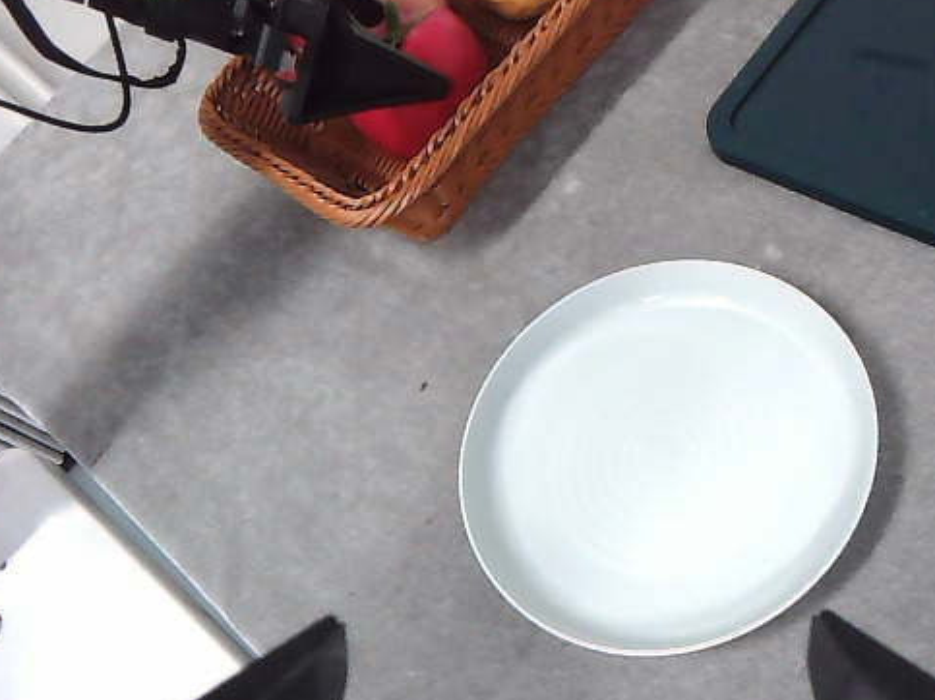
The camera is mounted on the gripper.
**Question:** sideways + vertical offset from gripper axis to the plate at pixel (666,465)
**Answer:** 1.6 in to the right, 3.2 in down

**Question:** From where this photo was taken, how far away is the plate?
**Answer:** approx. 15.3 in

